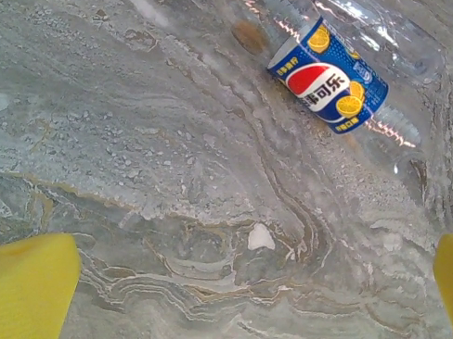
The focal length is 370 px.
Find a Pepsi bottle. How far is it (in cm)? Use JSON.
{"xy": [284, 30], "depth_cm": 26.7}
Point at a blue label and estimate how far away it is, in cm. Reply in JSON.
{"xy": [323, 71], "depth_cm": 25.5}
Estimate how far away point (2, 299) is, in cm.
6.8
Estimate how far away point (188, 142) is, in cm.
24.5
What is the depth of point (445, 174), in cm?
38.0
